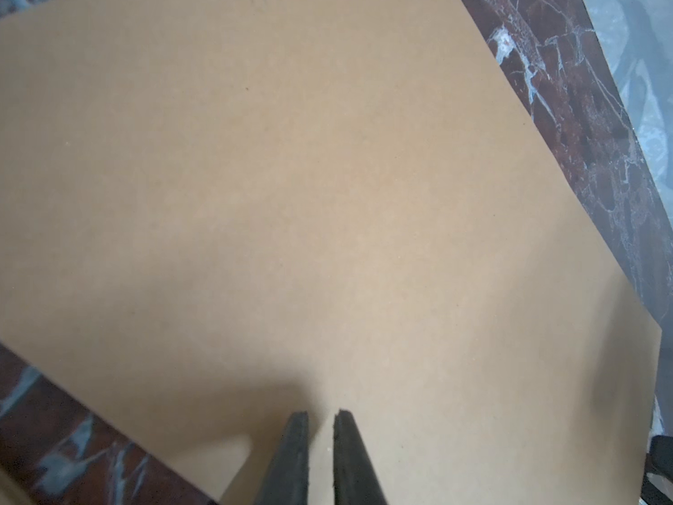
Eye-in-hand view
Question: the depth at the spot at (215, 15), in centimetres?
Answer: Roughly 10.3 cm

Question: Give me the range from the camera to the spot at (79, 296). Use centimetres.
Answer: Roughly 7.4 cm

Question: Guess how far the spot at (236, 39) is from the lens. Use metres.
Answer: Roughly 0.106 m

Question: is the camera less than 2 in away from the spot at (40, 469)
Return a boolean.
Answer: False

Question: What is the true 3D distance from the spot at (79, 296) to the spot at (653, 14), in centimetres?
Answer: Roughly 52.1 cm

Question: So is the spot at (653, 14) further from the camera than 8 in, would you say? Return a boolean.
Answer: True

